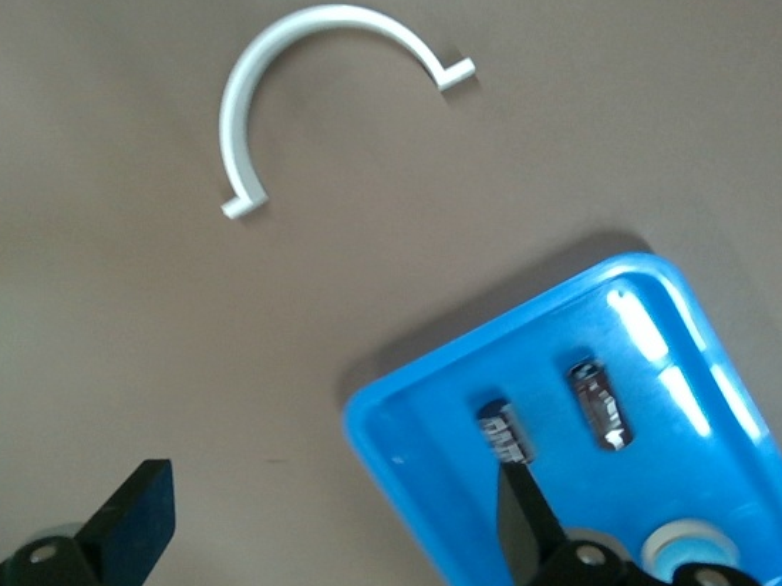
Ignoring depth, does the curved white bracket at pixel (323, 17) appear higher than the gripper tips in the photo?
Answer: Yes.
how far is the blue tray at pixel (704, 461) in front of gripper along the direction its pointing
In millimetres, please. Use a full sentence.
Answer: The forward offset of the blue tray at pixel (704, 461) from the gripper's fingertips along the gripper's pointing direction is 245 mm.
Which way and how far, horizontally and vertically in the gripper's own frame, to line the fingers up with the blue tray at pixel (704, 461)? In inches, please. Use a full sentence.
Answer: The alignment correction needed for the blue tray at pixel (704, 461) in the tool frame is 10.4 in to the right and 3.8 in down.
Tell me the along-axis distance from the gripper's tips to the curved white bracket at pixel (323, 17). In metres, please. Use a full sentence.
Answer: Ignoring sideways offset, the curved white bracket at pixel (323, 17) is ahead of the fingertips along the approach axis by 0.210 m.
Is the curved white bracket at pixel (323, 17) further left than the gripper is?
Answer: yes
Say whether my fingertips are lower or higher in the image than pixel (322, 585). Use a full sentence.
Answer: In the image, the fingertips appear higher than pixel (322, 585).
